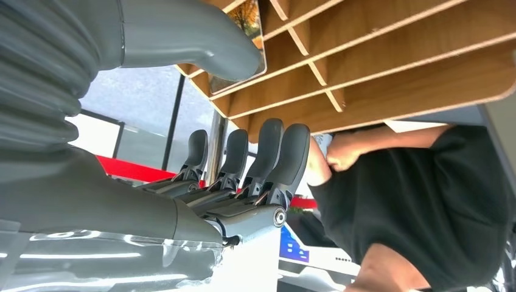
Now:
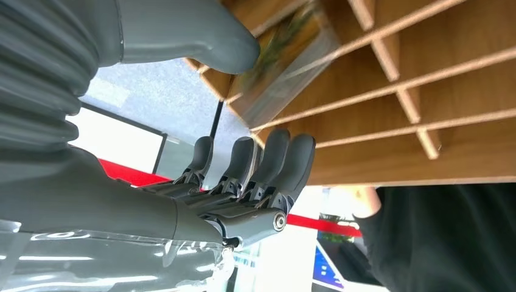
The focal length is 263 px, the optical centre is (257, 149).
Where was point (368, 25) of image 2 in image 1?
[284, 19]
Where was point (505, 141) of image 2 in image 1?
[379, 97]
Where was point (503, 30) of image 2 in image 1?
[361, 24]
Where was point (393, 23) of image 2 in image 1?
[298, 17]
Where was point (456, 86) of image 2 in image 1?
[347, 60]
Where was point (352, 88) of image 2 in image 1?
[280, 62]
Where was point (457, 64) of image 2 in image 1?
[339, 44]
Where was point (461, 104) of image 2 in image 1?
[349, 71]
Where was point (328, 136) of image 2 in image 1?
[269, 101]
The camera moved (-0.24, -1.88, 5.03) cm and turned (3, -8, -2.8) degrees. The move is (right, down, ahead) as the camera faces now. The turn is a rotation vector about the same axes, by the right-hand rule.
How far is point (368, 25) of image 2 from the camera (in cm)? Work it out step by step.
In image 1: (284, 19)
Lens distortion: small
With the camera's turn undone = (284, 19) rotated by (-3, 8, 2.8) degrees = (327, 35)
Disparity in x = 327 − 368 = -41 px
Pixels from centre = 327 − 257 = 70 px
Depth = (focal length × move right − pixels from centre × move ahead) ÷ disparity = (263 × (-0.24) − 70 × 5.03) ÷ (-41) = (-63.12 − 352.1) ÷ (-41) = -415.22 ÷ (-41) = 10.1 cm
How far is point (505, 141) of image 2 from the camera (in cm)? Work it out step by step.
In image 1: (379, 97)
Lens distortion: small
With the camera's turn undone = (379, 97) rotated by (-3, 8, 2.8) degrees = (428, 115)
Disparity in x = 428 − 505 = -77 px
Pixels from centre = 428 − 257 = 171 px
Depth = (focal length × move right − pixels from centre × move ahead) ÷ disparity = (263 × (-0.24) − 171 × 5.03) ÷ (-77) = (-63.12 − 860.13) ÷ (-77) = -923.25 ÷ (-77) = 12.0 cm
